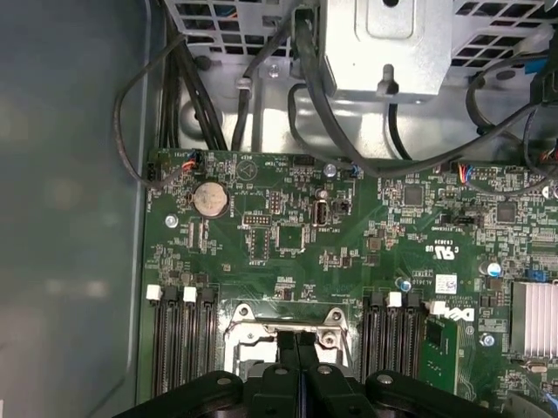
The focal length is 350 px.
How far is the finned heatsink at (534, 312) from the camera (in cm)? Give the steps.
Real span ≈ 4.3 cm
Edges: (534, 283), (534, 357)
Span in pixels = 357 - 283 = 74 px
Depth = focal length * real span / span in pixels = 350 * 4.3 / 74 = 20.3 cm
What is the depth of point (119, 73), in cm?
17.3
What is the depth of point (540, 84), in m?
0.163
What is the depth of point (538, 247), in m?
0.211
